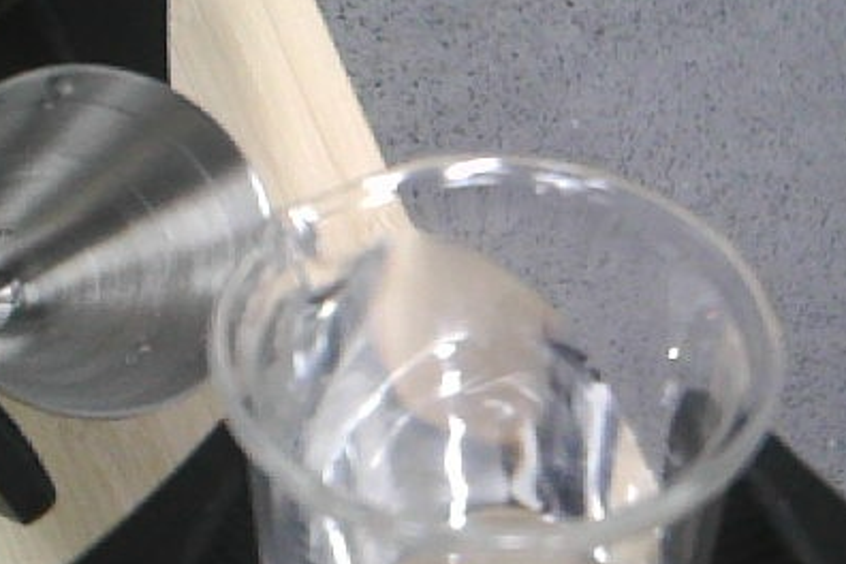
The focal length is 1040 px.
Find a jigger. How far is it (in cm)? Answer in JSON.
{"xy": [84, 212], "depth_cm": 14.9}
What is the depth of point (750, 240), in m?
0.438
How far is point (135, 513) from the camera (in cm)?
9.0
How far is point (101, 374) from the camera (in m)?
0.141
